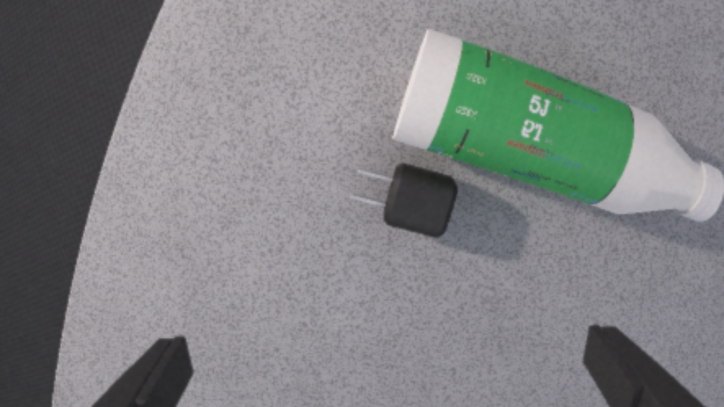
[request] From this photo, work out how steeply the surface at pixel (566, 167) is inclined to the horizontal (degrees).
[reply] 30
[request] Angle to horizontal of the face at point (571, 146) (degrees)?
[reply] 8
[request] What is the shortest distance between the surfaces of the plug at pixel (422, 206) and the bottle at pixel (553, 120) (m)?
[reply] 0.01
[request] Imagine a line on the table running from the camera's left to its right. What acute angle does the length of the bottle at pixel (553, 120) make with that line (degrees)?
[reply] 17
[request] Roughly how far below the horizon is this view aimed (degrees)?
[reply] 77
